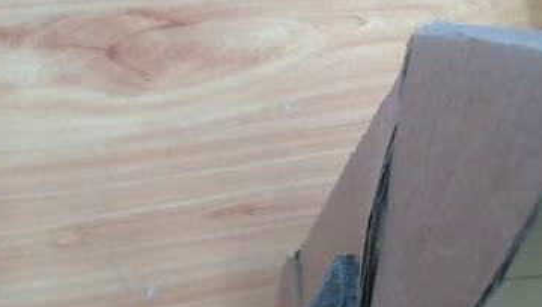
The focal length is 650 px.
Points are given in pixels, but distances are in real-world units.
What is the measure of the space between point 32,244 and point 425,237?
27.4cm

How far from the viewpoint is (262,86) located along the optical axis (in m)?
0.378

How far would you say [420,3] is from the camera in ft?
1.360

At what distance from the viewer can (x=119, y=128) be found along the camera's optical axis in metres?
0.360

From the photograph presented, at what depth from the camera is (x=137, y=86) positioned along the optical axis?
1.224 ft

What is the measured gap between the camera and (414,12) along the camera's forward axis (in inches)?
16.18

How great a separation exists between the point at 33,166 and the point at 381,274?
27.7 centimetres

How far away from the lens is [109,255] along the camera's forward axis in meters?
0.327

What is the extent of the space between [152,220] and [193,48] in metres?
0.107

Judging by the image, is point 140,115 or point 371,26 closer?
point 140,115

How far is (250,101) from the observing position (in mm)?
373

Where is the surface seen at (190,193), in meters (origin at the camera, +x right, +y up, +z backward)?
(-0.040, -0.021, -0.344)

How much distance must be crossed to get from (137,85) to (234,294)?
0.130m

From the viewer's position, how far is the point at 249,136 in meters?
0.362

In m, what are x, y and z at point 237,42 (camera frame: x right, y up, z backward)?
(-0.018, 0.064, -0.391)

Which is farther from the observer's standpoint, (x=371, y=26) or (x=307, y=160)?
(x=371, y=26)

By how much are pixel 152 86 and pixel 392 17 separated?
0.498 ft

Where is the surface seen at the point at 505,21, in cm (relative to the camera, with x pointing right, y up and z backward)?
(15.2, 8.6, -41.2)

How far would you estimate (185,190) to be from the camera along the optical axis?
345 millimetres

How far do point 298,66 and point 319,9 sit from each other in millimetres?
45
